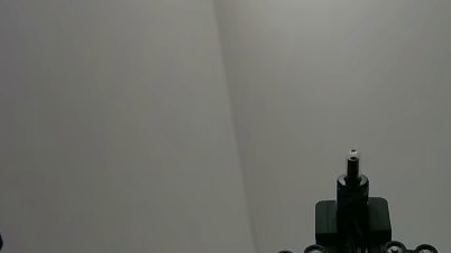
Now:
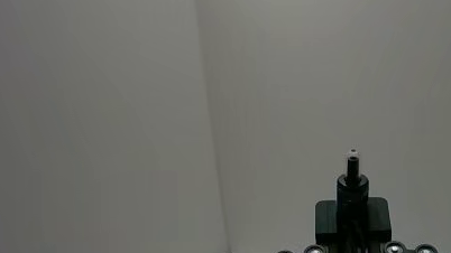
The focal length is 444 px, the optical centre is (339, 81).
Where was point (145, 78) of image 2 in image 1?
[184, 144]
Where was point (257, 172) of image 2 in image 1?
[293, 227]
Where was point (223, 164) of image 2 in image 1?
[258, 221]
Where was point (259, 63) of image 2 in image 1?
[291, 123]
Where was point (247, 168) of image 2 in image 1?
[283, 224]
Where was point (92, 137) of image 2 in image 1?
[137, 202]
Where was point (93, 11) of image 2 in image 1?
[137, 85]
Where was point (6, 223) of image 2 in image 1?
out of view
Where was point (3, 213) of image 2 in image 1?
out of view
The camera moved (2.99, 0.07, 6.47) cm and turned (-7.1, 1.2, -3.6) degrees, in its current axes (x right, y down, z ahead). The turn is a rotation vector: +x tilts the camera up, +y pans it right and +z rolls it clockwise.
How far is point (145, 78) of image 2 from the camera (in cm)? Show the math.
In image 1: (184, 144)
Lens distortion: small
Corrected for the turn = (184, 144) rotated by (7.1, -1.2, 3.6) degrees = (173, 79)
Disparity in x = 173 − 145 = 28 px
Pixels from centre = 173 − 339 = -166 px
Depth = (focal length × move right − pixels from centre × move ahead) ÷ disparity = (444 × 2.99 − (-166) × 6.47) ÷ 28 = (1327.56 − (-1074.02)) ÷ 28 = 2401.58 ÷ 28 = 85.8 cm
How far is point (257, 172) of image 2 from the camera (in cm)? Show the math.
In image 1: (293, 227)
Lens distortion: small
Corrected for the turn = (293, 227) rotated by (7.1, -1.2, 3.6) degrees = (278, 165)
Disparity in x = 278 − 257 = 21 px
Pixels from centre = 278 − 339 = -61 px
Depth = (focal length × move right − pixels from centre × move ahead) ÷ disparity = (444 × 2.99 − (-61) × 6.47) ÷ 21 = (1327.56 − (-394.67)) ÷ 21 = 1722.23 ÷ 21 = 82.0 cm
